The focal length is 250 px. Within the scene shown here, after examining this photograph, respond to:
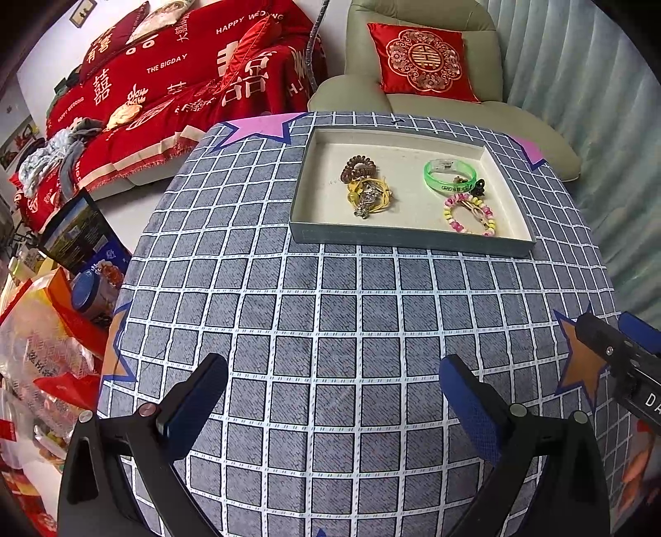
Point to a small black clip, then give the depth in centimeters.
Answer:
(479, 185), 29.6 centimeters

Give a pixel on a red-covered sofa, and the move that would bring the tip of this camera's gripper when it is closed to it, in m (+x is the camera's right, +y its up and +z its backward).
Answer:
(165,95), offset (-0.994, 1.142, -0.814)

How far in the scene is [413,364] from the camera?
21.3 centimetres

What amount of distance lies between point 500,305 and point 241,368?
274 mm

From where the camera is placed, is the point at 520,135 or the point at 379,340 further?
the point at 520,135

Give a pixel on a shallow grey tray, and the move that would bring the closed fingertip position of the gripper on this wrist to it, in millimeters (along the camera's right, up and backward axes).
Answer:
(409, 242), offset (81, 78, -131)

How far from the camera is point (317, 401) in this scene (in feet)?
0.661

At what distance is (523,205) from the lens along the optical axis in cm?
30.8

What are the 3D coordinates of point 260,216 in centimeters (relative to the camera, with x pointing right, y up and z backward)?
(-9.1, 8.3, -30.1)

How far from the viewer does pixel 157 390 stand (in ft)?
0.659

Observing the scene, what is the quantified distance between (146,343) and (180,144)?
944mm

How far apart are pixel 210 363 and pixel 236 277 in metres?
0.184

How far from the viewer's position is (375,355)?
0.218 m

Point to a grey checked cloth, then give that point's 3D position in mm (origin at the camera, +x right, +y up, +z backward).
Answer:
(330, 310), at (-3, -26, -240)

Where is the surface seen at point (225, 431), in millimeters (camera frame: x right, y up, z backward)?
(-97, -135, -187)

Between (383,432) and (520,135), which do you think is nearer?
(383,432)

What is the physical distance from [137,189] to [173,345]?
1541 mm

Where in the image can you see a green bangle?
[449, 175]

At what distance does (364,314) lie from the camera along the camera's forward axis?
238 mm

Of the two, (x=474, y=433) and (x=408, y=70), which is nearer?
(x=474, y=433)

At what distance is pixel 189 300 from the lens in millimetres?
248

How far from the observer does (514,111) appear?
692 mm

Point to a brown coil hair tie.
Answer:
[359,168]
